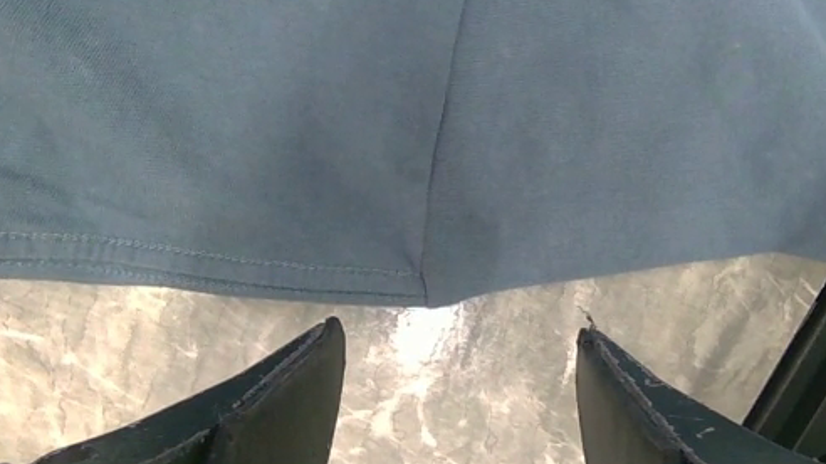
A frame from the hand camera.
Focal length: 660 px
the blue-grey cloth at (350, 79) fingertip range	8 centimetres.
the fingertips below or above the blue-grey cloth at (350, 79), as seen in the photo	Below.
